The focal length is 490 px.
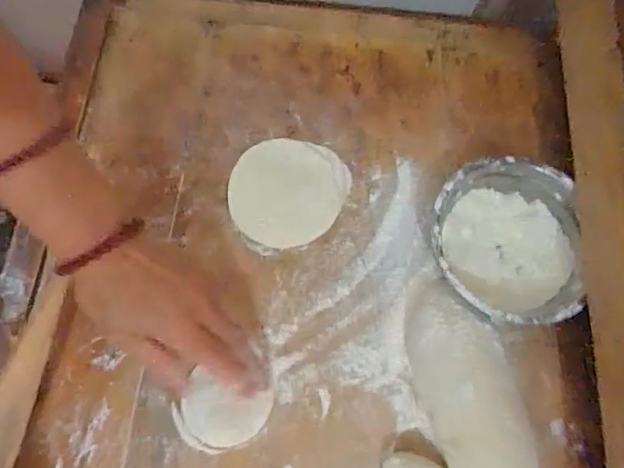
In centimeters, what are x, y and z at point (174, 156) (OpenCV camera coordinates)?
(-13.6, -7.7, 48.5)

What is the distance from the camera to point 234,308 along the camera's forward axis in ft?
1.425

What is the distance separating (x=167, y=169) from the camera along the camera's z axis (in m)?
0.479

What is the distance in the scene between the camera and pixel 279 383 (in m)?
0.417

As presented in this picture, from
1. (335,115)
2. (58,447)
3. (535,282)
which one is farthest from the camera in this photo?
(335,115)

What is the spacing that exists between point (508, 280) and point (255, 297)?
0.233 meters

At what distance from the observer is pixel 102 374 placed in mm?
417

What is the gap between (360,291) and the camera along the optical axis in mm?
446

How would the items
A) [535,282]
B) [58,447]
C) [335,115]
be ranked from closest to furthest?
[58,447], [535,282], [335,115]

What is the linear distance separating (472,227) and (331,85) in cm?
20.8

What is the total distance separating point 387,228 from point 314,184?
0.082 metres

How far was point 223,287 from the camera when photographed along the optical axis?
44.1cm

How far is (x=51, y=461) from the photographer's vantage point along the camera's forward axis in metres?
0.387

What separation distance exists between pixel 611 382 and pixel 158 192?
435 mm

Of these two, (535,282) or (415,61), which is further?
(415,61)

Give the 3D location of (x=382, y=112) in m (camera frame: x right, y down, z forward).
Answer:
(0.074, -0.128, 0.516)

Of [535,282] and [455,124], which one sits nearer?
[535,282]

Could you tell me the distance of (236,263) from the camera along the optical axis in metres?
0.450

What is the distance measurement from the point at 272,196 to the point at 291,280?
0.085m

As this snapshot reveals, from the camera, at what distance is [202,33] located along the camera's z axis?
53.6cm

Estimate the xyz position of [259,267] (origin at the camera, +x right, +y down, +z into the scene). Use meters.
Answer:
(-0.048, 0.030, 0.450)

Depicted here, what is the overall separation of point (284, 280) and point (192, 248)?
90 millimetres

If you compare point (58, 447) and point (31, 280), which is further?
point (31, 280)
